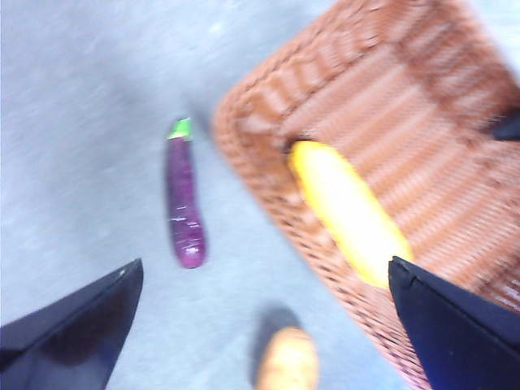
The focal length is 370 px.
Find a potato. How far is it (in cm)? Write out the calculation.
Position in the image: (288, 362)
Edge pixels: (262, 357), (318, 357)
Apparent span = 318 − 262 = 56 px
Physical span ≈ 5.6 cm
Depth = focal length × physical span ÷ apparent span = 370 × 5.6 ÷ 56 = 37.0 cm
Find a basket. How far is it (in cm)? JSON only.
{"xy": [454, 121], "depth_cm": 37.4}
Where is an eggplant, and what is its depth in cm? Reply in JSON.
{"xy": [185, 215], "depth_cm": 38.6}
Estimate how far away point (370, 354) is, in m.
0.43
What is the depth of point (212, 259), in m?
0.42
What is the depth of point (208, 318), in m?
0.40
